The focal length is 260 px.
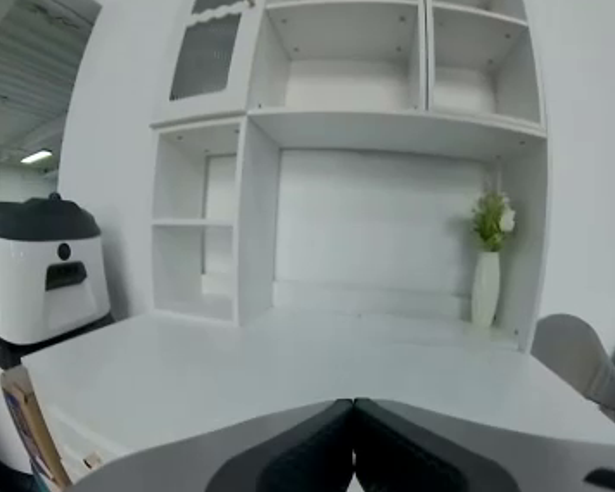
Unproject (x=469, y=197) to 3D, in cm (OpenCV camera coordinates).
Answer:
(48.2, -15.9, 69.9)

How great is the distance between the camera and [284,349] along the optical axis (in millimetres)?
502

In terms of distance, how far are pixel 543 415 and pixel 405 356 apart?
27.5 centimetres

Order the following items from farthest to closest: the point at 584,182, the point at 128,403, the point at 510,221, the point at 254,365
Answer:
the point at 584,182, the point at 510,221, the point at 254,365, the point at 128,403

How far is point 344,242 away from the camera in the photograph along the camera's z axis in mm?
793

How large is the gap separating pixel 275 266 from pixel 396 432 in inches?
31.13

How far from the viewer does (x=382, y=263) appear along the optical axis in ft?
2.504

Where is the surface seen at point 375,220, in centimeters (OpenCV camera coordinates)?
(20.4, -8.1, 77.0)

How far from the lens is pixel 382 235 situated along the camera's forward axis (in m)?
0.765

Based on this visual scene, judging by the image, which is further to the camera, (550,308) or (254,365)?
(550,308)

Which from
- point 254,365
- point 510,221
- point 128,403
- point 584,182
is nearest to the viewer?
point 128,403

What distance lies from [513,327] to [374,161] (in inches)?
24.24

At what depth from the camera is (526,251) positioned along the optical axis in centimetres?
49.9

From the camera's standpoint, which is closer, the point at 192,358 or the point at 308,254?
the point at 192,358

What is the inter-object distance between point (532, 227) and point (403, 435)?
2.145 feet

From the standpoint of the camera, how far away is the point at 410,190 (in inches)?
29.29

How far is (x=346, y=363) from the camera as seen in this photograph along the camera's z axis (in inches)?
17.55

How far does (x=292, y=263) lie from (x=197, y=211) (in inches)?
14.40

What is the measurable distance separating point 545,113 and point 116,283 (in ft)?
5.139

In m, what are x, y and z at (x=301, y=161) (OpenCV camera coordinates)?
(-0.022, -0.269, 0.825)

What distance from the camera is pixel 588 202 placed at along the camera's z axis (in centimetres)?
58.0

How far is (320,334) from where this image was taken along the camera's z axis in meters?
0.595
